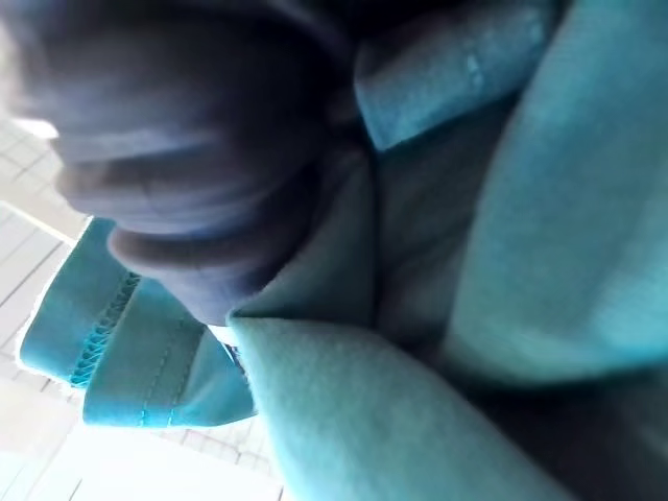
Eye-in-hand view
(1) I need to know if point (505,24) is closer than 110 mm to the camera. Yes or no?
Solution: Yes.
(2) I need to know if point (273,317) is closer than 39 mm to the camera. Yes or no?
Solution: No.
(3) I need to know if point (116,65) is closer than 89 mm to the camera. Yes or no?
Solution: Yes.
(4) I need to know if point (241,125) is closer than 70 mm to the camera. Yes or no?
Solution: Yes.
